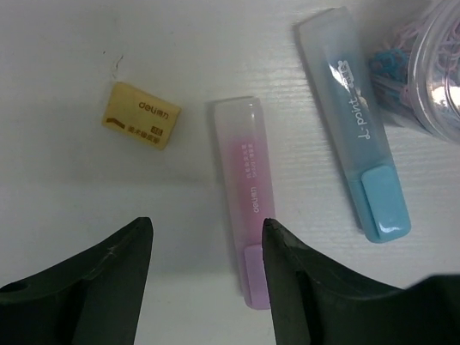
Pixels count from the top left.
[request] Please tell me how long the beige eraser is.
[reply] 32 mm
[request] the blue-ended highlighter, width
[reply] 23 mm
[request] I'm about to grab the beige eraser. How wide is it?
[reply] 21 mm
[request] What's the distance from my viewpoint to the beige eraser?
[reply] 158 mm
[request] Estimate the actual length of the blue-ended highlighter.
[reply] 116 mm
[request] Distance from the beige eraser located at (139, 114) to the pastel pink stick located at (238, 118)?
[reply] 47 mm
